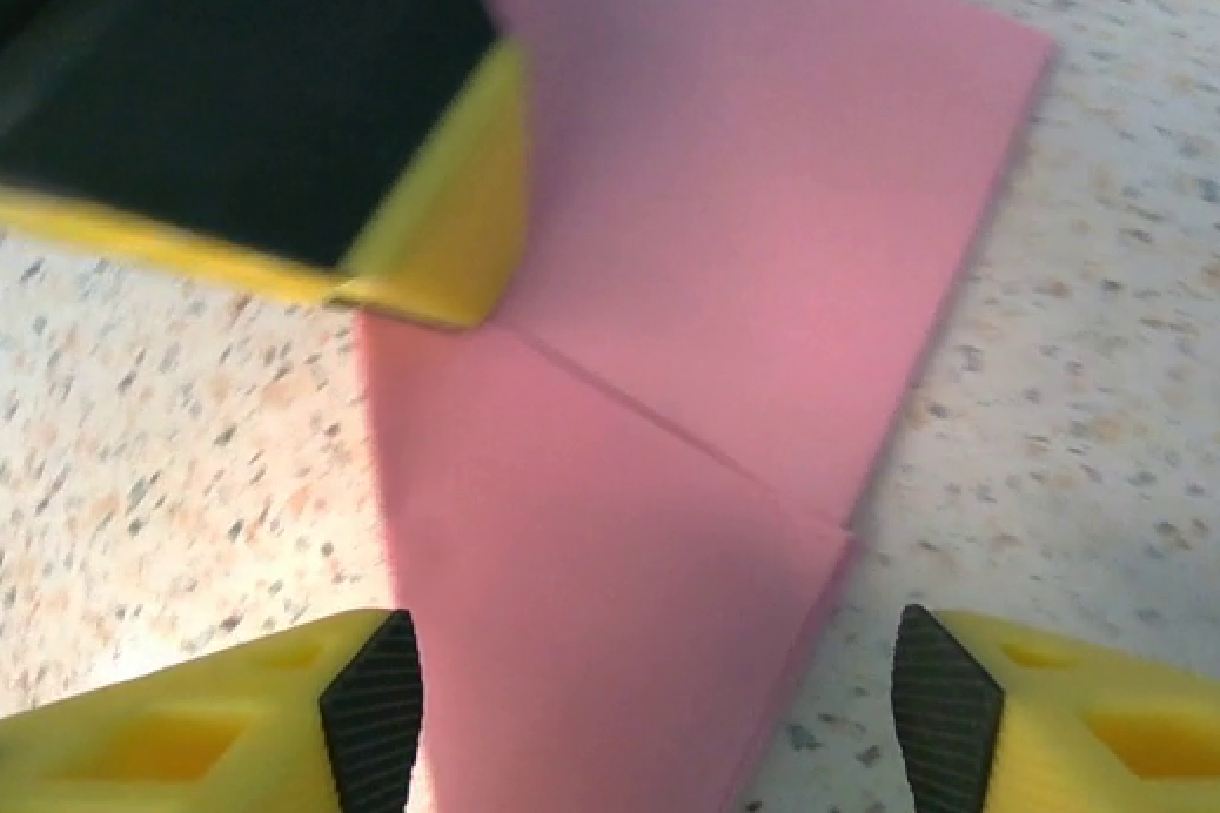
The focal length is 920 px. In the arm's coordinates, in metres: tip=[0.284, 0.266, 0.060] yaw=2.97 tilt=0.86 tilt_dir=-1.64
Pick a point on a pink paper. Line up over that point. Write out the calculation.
Pink paper: at (619, 600)
Going straight down, the gripper lands at: (697, 669)
Offset right in the image: about -0.012 m
Offset up in the image: about 0.010 m
Image right, in the arm's axes = (cos(yaw), sin(yaw)) = (cos(2.97), sin(2.97)) = (-0.985, 0.171)
Image up, in the arm's axes = (-sin(yaw), cos(yaw)) = (-0.171, -0.985)
Move = offset right * image right + offset up * image up = -0.012 * (-0.985, 0.171) + 0.010 * (-0.171, -0.985) = (0.010, -0.012) m
Goal = tip + move = (0.284, 0.266) + (0.010, -0.012) = (0.294, 0.254) m
Length of the move = sqrt(0.010^2 + (-0.012)^2) = 0.016 m
Lined up already (within 0.02 m)? 0.016 < 0.02, so yes
